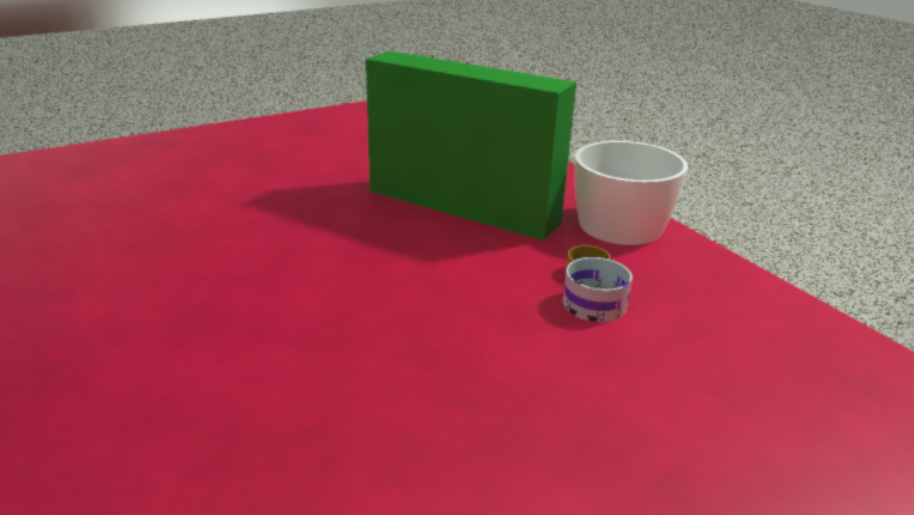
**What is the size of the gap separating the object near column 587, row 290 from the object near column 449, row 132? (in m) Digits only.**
0.086

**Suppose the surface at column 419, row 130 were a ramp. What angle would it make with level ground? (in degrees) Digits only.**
90

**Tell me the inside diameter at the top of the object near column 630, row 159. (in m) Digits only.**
0.095

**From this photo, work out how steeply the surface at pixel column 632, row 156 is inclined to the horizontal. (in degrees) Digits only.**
85

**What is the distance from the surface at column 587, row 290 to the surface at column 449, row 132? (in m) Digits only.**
0.223

